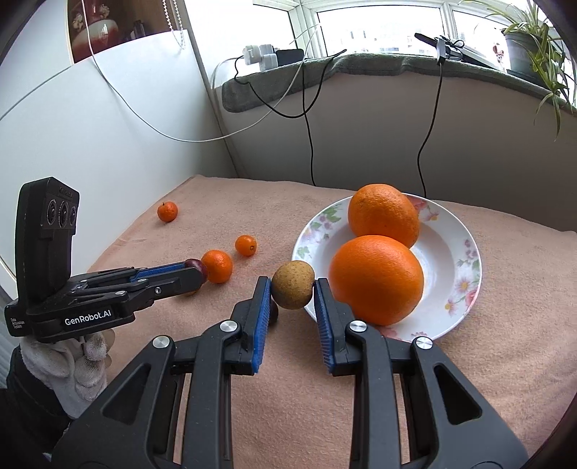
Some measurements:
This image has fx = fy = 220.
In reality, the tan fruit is 0.9 in wide.
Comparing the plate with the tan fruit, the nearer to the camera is the tan fruit.
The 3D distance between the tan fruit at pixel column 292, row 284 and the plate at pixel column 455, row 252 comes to 6.6 in.
